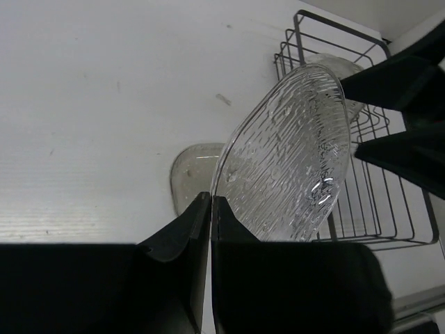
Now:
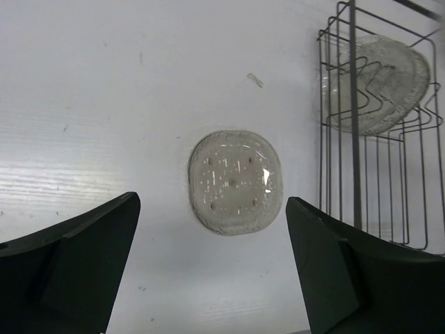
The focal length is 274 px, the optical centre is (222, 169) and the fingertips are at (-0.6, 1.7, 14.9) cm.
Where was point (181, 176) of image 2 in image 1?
[165, 189]
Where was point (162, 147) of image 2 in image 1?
[144, 164]
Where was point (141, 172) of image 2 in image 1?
[128, 190]
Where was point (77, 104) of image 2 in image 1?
[62, 130]
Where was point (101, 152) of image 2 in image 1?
[87, 172]
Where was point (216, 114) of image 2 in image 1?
[191, 130]
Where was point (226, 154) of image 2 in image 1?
[203, 165]
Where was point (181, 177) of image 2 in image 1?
[164, 190]
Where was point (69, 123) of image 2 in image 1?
[55, 147]
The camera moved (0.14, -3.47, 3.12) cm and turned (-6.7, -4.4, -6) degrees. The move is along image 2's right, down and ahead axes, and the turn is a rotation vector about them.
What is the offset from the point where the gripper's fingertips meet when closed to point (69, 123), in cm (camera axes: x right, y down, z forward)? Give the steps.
In image 1: (55, 147)
Lens distortion: small
With the camera's turn undone = (55, 147) rotated by (6.7, 4.4, 6) degrees = (84, 100)
Shift in y = 100 - 123 = -23 px
Pixels from centre = 100 - 169 = -69 px
Depth = (focal length × move down - pixels from centre × move ahead) / shift = (274 × (-3.47) - (-69) × 3.12) / (-23) = (-950.78 - (-215.28)) / (-23) = -735.5 / (-23) = 32.0 cm
Right of the camera ≈ -18.1 cm
Down from the camera ≈ -5.4 cm
Offset = (right, down, depth) - fingertips = (-18.1, -5.4, 32.0) - (-0.6, 1.7, 14.9) = (-17.5, -7.1, 17.1) cm
Would the fingertips close on that exact spot? no
